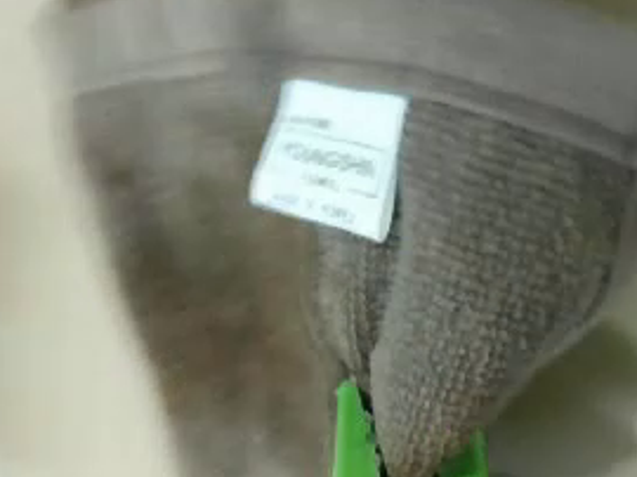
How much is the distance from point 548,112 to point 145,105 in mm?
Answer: 91 millimeters.
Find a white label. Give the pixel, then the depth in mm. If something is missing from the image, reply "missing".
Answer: 336,161, 134 millimeters
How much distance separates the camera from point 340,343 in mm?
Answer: 141 millimeters.
